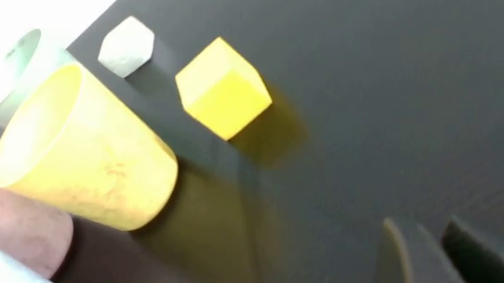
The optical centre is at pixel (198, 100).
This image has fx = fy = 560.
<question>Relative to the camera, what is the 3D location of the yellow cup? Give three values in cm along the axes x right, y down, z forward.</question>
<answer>(-5.8, 2.6, 28.8)</answer>
